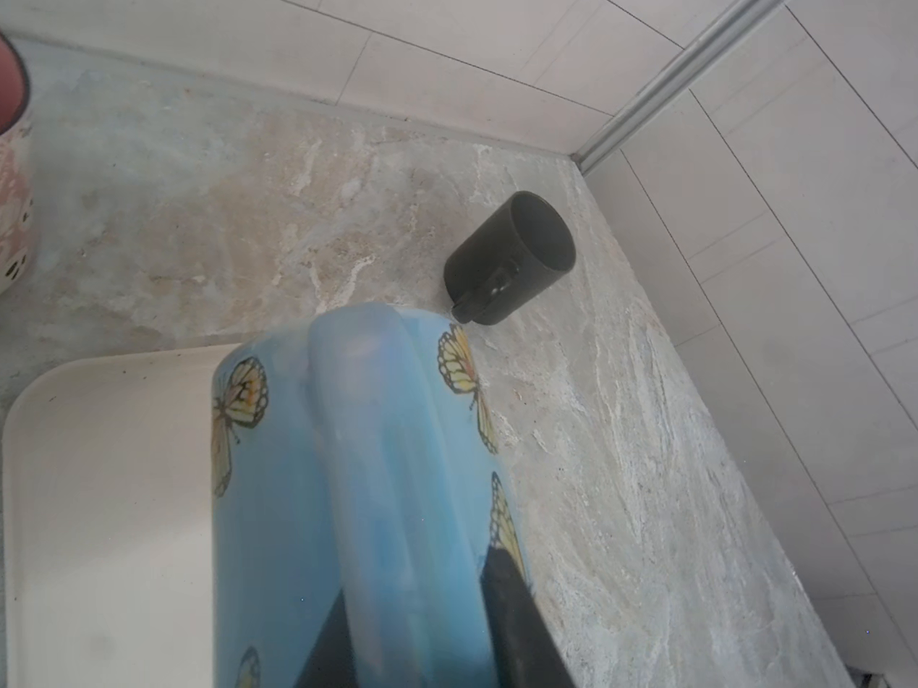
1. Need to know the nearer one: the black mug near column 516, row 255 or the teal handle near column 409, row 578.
The teal handle
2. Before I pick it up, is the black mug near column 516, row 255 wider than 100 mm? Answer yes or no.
No
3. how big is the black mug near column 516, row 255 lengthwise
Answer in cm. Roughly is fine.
12 cm
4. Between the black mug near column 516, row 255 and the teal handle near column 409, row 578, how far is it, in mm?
342 mm
